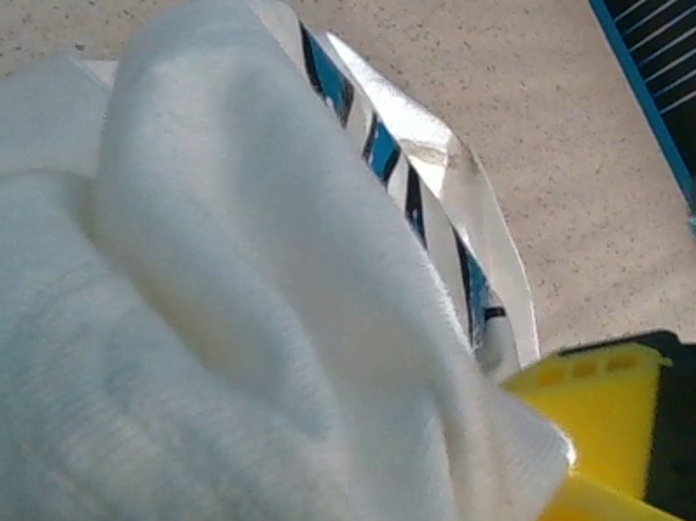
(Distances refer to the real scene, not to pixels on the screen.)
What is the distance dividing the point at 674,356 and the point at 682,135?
21.35 inches

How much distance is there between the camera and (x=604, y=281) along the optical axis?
50.6 centimetres

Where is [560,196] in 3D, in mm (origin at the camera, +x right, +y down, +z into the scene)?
(166, -50, 515)

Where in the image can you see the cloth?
[220,378]

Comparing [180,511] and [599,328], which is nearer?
[180,511]

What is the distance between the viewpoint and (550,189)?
510 mm

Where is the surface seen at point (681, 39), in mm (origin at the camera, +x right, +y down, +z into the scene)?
(328, -219, 625)

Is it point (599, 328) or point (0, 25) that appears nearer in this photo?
point (0, 25)

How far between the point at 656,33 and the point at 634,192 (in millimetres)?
194

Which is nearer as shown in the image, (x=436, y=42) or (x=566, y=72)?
(x=436, y=42)

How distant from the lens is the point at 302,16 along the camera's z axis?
0.437m

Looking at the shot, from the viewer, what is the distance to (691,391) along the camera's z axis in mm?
178

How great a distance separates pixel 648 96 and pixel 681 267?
0.189m

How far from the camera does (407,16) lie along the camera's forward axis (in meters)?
0.491

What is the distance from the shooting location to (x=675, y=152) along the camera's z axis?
0.640 m

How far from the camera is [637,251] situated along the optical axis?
1.785 ft

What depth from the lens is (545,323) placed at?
1.504ft

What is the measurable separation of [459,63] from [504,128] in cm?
6.0
